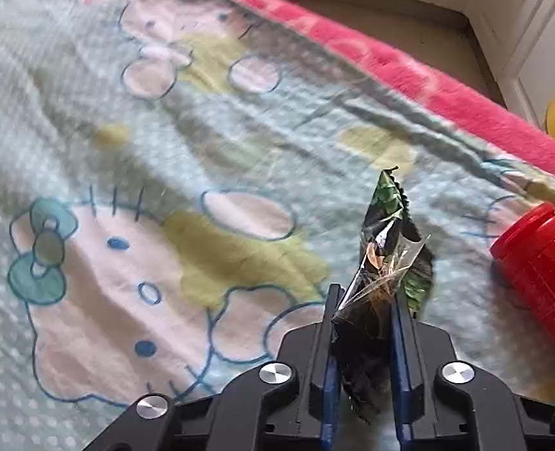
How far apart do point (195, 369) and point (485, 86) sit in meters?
1.340

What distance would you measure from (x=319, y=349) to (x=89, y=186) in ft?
0.386

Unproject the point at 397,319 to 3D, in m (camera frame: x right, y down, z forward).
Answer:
(0.030, 0.024, 0.097)

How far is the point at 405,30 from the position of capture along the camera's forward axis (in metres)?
1.262

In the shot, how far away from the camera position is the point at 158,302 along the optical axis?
132mm

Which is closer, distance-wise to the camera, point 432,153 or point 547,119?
point 432,153

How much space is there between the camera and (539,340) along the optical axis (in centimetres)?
13.5

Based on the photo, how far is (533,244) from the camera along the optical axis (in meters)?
0.128

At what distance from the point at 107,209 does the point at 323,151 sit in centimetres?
9.8

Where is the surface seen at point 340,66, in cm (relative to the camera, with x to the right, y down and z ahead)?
(3.2, -8.8, 20.6)

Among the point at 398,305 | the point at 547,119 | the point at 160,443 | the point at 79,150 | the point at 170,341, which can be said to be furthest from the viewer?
the point at 547,119

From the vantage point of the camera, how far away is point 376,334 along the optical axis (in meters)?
0.106

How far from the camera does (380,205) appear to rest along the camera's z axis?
0.130m

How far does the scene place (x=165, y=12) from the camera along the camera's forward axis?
21.9 centimetres

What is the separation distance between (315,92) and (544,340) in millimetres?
163

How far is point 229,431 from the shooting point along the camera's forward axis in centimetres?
6.5

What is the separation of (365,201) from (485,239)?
5.7cm

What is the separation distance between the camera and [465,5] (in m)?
1.196

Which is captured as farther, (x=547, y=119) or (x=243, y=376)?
(x=547, y=119)

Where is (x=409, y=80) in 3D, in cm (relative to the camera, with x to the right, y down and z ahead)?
(7.5, -8.6, 21.5)

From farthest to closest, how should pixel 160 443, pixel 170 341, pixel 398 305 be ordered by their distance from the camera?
pixel 170 341 → pixel 398 305 → pixel 160 443

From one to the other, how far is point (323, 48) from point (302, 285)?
0.137 metres

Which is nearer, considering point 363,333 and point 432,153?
point 363,333
